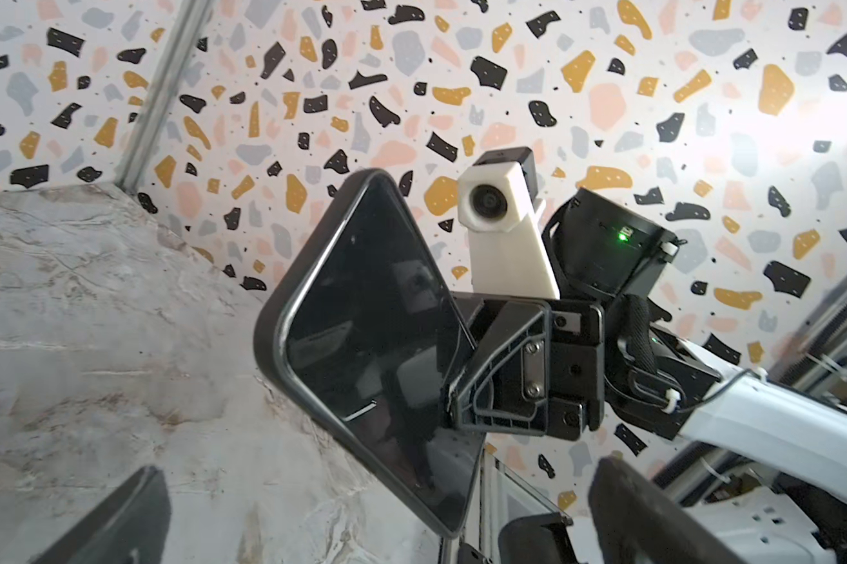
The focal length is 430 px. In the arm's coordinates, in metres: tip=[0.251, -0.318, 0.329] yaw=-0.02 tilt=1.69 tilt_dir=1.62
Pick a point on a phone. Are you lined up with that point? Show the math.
Phone: pixel (369, 331)
Where the gripper would land if it went straight down: below the picture
Offset right in the picture ≈ -0.005 m
Offset up in the picture ≈ 0.052 m
Picture right, in the arm's axes = (cos(yaw), sin(yaw)) = (cos(-0.02), sin(-0.02)) = (1.000, -0.020)
Picture up, in the arm's axes = (-sin(yaw), cos(yaw)) = (0.020, 1.000)
Move = offset right × picture right + offset up × picture up = -0.005 × (1.000, -0.020) + 0.052 × (0.020, 1.000) = (-0.004, 0.052) m
New position = tip + move = (0.251, -0.318) + (-0.004, 0.052) = (0.247, -0.266) m
Distance to move = √((-0.004)² + 0.052²) = 0.052 m
Lined up (within 0.02 m)? 0.052 ≥ 0.02, so no
